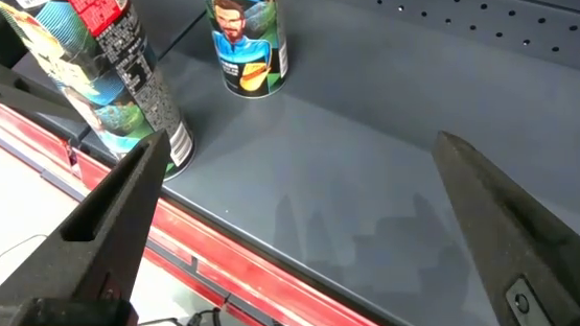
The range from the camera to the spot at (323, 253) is 25.1 centimetres.
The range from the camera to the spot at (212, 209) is 26.9 centimetres.
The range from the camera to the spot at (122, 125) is 20.9 centimetres.
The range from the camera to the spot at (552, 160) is 28.4 centimetres.
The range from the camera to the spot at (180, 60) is 35.6 centimetres.
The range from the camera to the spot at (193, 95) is 33.0 centimetres.
